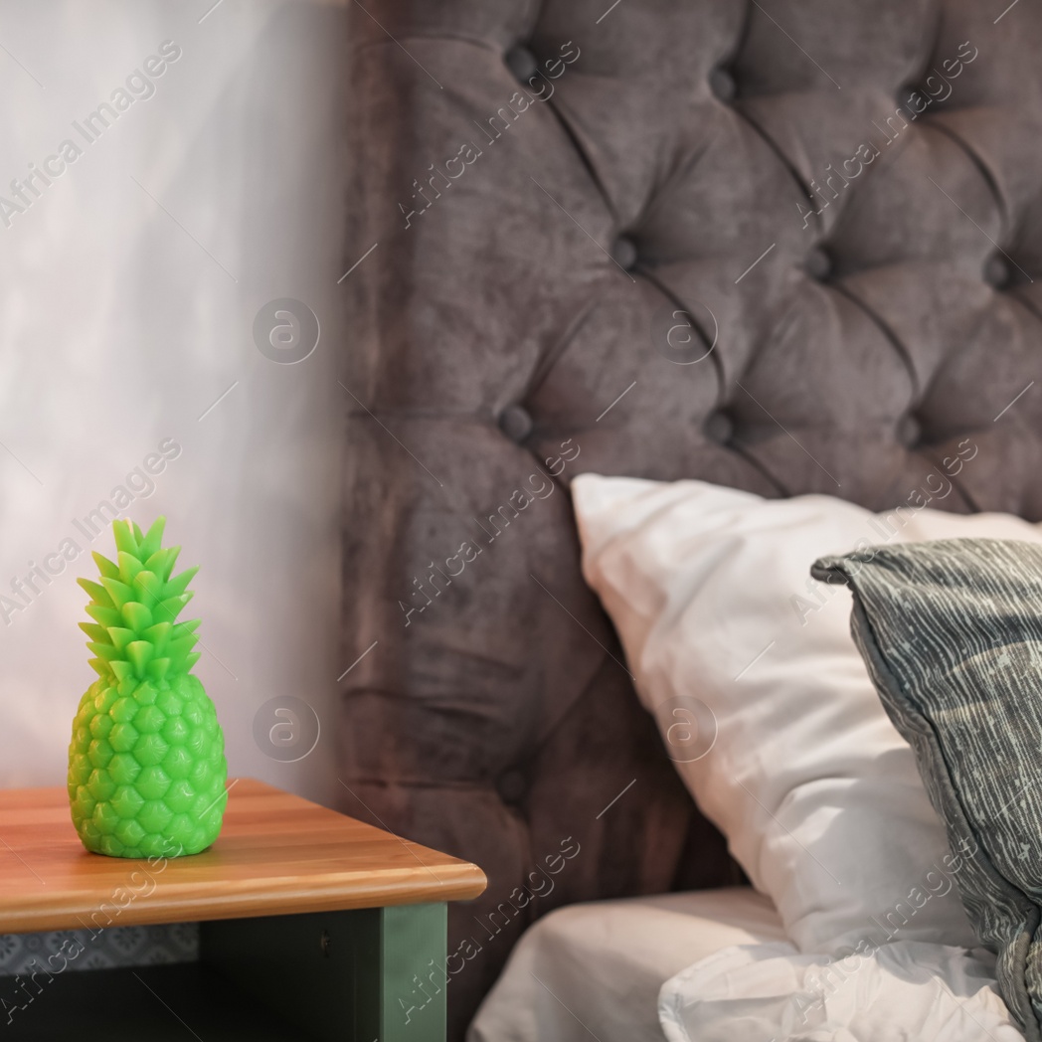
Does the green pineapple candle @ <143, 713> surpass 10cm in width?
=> No
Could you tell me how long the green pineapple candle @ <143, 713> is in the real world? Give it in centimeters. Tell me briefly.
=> End to end, the green pineapple candle @ <143, 713> spans about 16.8cm.
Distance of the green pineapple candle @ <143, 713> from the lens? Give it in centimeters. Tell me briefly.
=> The camera is separated from the green pineapple candle @ <143, 713> by 85.2cm.
